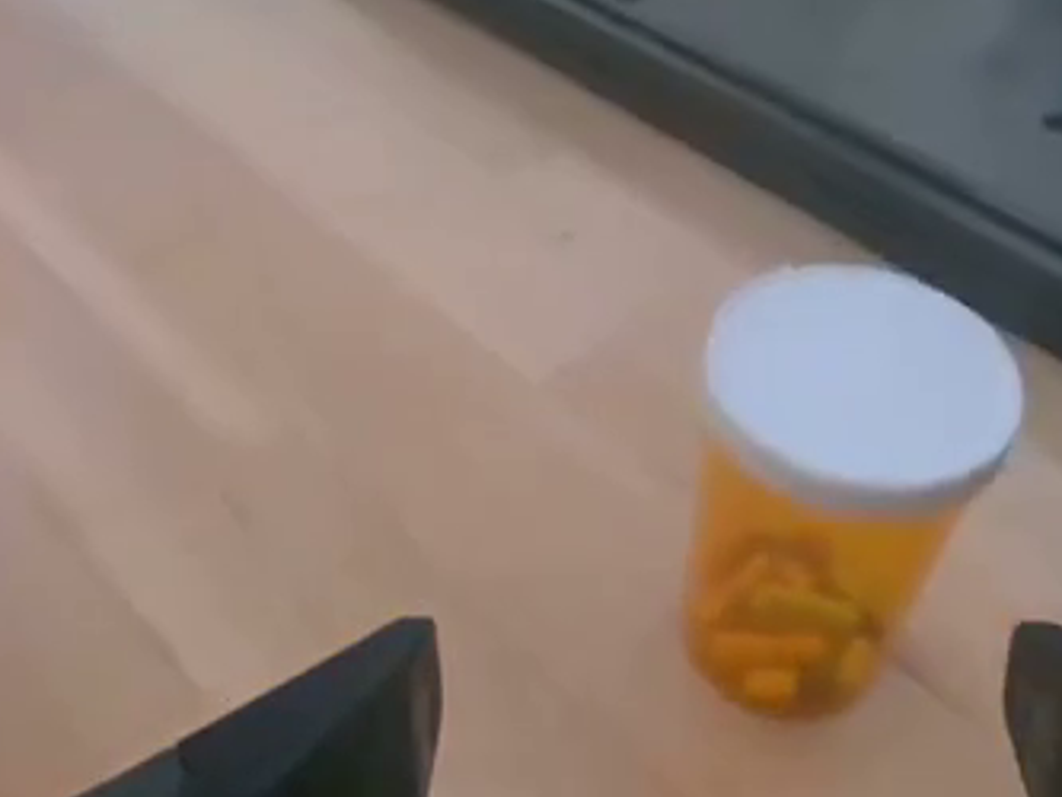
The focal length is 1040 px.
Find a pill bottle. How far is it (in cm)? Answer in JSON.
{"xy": [862, 368], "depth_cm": 14.2}
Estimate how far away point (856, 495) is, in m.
0.131
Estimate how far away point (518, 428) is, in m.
0.220
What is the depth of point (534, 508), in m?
0.207
